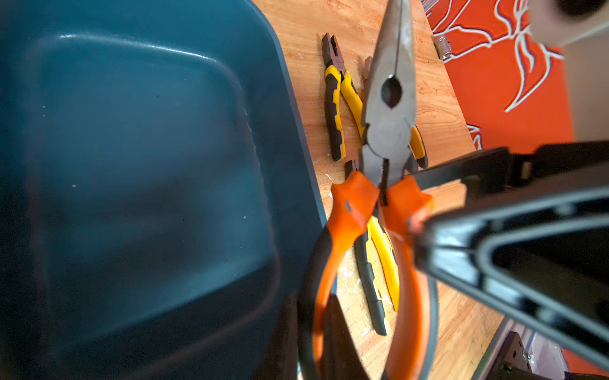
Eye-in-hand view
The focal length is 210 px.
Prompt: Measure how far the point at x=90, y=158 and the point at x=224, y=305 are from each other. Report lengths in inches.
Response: 5.1 in

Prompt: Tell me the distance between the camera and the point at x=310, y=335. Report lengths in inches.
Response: 3.1 in

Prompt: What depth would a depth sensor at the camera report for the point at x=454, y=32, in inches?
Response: 22.7 in

